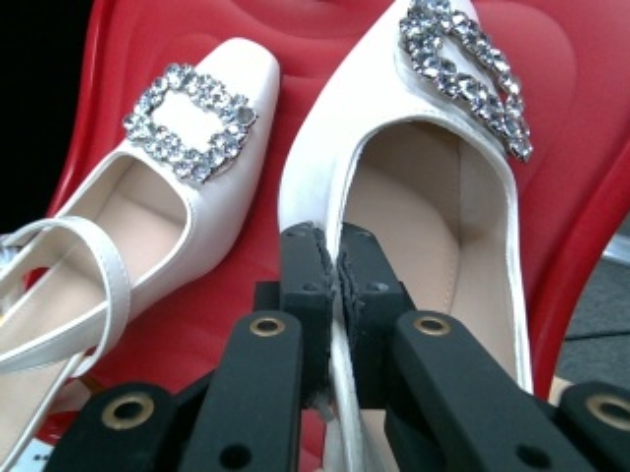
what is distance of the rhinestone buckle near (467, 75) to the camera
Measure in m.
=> about 0.133 m
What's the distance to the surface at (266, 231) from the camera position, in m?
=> about 0.205 m
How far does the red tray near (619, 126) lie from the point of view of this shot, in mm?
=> about 153 mm
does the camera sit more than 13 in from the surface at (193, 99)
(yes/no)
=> no
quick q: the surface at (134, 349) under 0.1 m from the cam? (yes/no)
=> no
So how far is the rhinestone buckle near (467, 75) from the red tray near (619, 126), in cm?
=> about 6.2 cm
